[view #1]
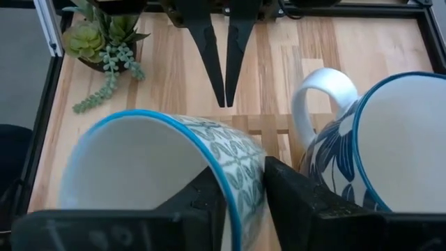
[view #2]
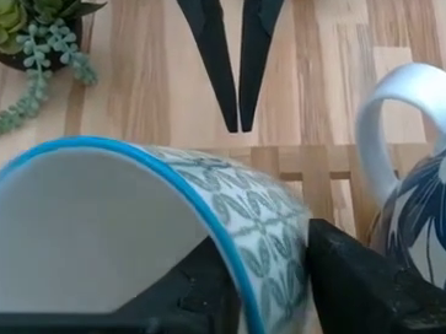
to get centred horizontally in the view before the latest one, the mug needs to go right.
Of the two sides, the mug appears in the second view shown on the left.
